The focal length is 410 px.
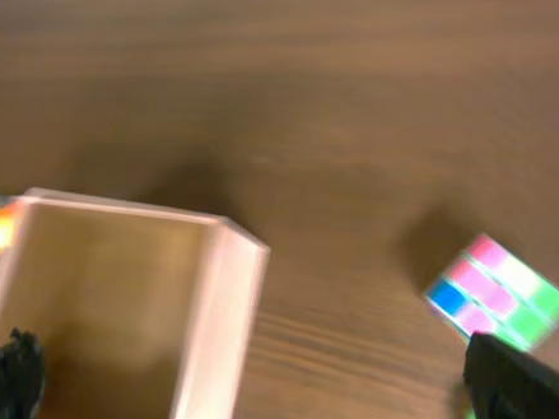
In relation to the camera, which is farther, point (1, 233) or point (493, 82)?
point (1, 233)

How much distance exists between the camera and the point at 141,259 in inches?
15.16

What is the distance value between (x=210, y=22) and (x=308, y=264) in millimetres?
285

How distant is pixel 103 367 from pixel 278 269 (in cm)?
18.6

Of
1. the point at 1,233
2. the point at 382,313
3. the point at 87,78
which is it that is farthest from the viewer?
the point at 87,78

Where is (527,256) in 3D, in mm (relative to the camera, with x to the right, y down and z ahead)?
(179, 34, 314)

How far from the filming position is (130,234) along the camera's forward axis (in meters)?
0.39

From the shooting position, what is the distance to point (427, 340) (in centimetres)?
31.5

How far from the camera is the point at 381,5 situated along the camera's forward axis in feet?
1.31

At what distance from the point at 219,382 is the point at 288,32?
33.1cm

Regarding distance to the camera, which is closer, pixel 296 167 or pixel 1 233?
pixel 296 167

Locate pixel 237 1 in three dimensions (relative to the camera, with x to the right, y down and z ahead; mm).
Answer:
(-46, -225, 442)

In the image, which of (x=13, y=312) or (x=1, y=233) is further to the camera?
(x=1, y=233)

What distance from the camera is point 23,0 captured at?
533 mm

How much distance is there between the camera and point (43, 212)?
0.34 metres

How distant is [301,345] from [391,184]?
15.1 centimetres

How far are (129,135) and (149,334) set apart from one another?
21.0 centimetres

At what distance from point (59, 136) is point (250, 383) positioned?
1.139ft

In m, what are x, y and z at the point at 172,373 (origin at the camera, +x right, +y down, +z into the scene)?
(-0.093, 0.142, 0.351)

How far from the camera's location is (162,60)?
448mm

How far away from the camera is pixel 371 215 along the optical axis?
13.70 inches

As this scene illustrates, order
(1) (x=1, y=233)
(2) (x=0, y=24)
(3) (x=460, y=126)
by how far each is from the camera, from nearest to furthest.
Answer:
(3) (x=460, y=126), (1) (x=1, y=233), (2) (x=0, y=24)

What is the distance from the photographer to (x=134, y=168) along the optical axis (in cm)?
42.2
